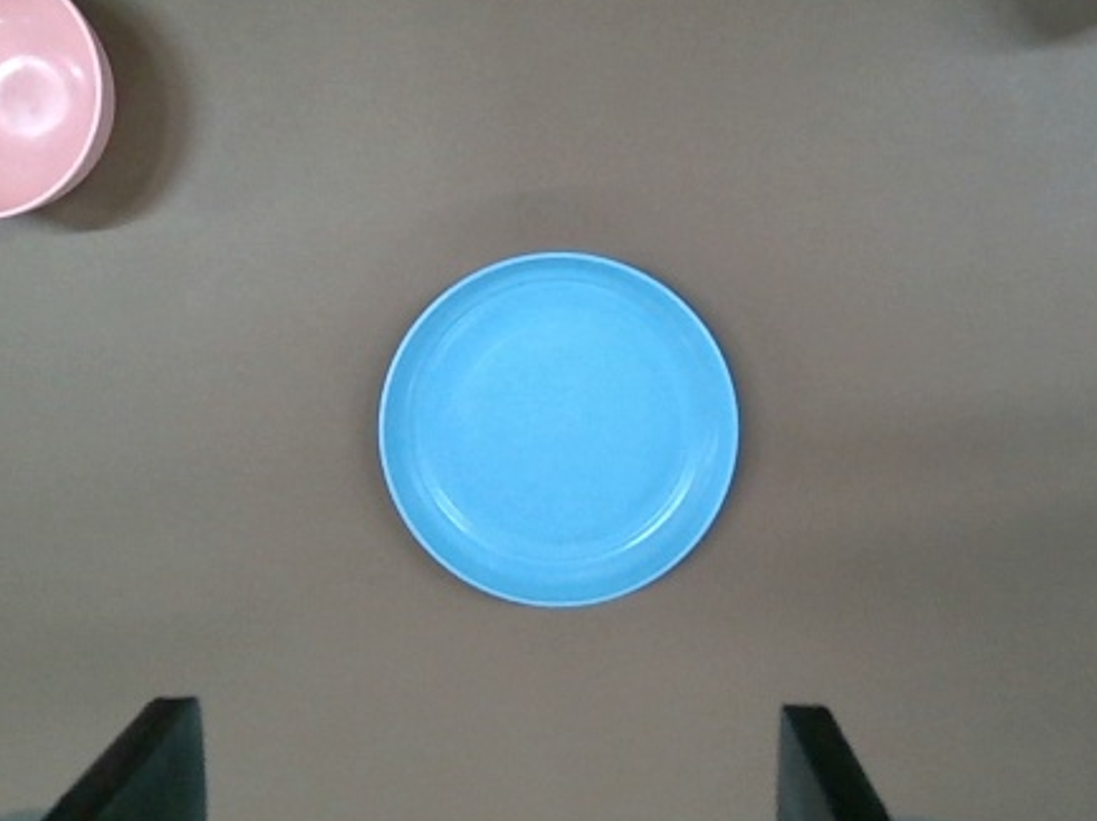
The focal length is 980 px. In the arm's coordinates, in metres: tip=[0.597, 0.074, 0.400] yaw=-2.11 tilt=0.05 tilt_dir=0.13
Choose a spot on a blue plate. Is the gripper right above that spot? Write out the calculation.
Blue plate: at (562, 407)
Spot straight below the gripper: (561, 424)
Error right in the picture ≈ 0.001 m
Error up in the picture ≈ 0.009 m
Picture right, in the arm's axes = (cos(yaw), sin(yaw)) = (cos(-2.11), sin(-2.11)) = (-0.513, -0.858)
Picture up, in the arm's axes = (-sin(yaw), cos(yaw)) = (0.858, -0.513)
Move = error right × picture right + error up × picture up = 0.001 × (-0.513, -0.858) + 0.009 × (0.858, -0.513) = (0.007, -0.005) m
Goal = tip + move = (0.597, 0.074) + (0.007, -0.005) = (0.604, 0.069) m
Distance to move = √(0.007² + (-0.005)²) = 0.009 m
Lined up (within 0.02 m)? 0.009 < 0.02, so yes
